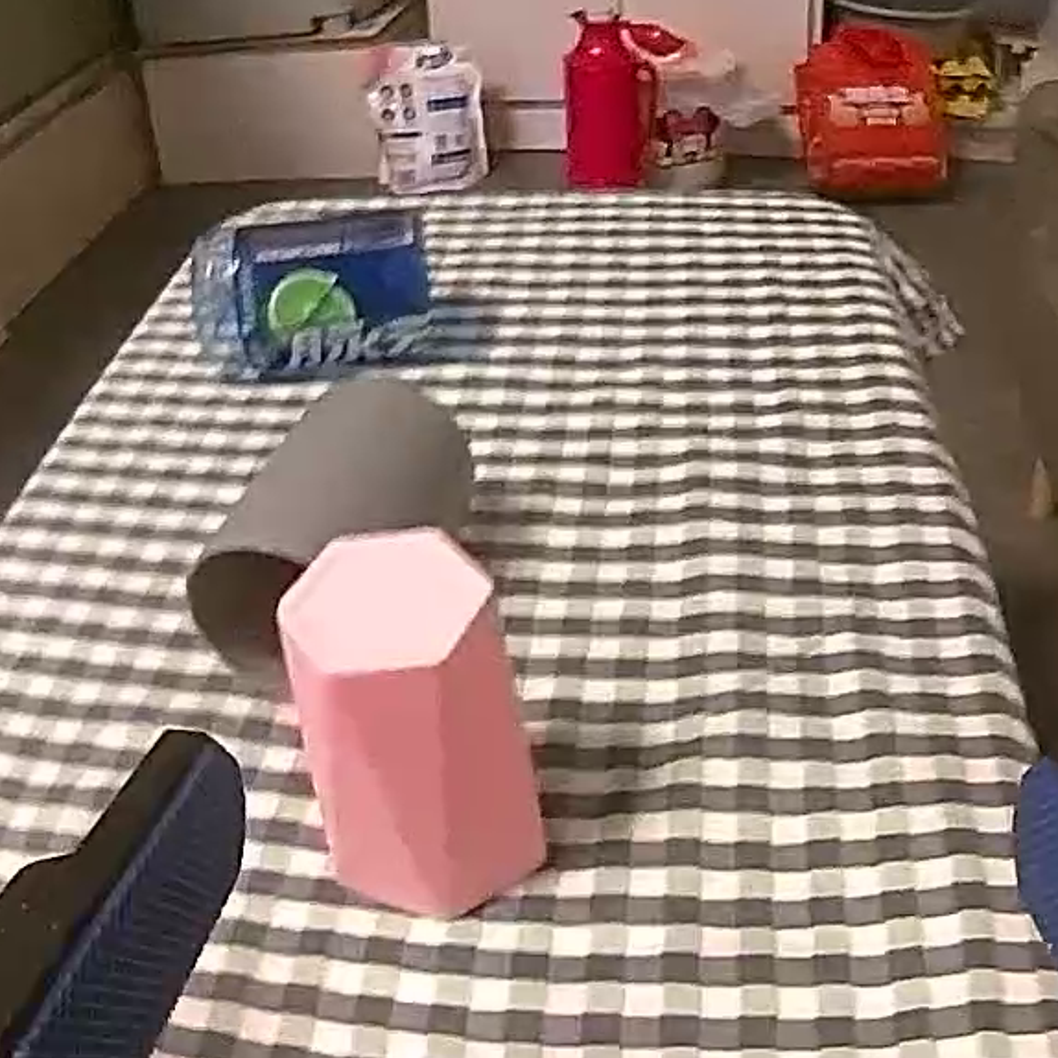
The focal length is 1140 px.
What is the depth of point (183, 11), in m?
1.90
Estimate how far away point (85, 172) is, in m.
1.86
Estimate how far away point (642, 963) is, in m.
0.29
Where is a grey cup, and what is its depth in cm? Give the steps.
Pixel: (373, 456)
Endpoints: (197, 624), (450, 418)
Size in the image = sqrt((450 - 197)**2 + (624 - 418)**2) = 326 px
Actual size ~ 11.2 cm
Depth = focal length * actual size / size in the image = 1140 * 11.2 / 326 = 39.2 cm
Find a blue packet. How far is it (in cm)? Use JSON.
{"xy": [290, 297], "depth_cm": 49.6}
